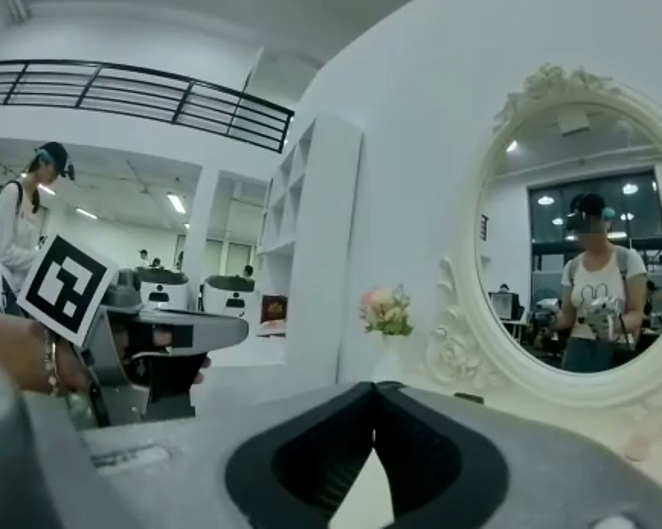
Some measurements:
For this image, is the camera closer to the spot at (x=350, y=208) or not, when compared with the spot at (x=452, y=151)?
nope
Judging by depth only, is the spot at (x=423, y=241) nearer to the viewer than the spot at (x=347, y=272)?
yep
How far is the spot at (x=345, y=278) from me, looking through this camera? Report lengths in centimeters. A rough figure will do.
103
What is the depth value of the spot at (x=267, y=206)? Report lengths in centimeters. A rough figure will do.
165
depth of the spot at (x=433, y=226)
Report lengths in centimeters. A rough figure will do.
63
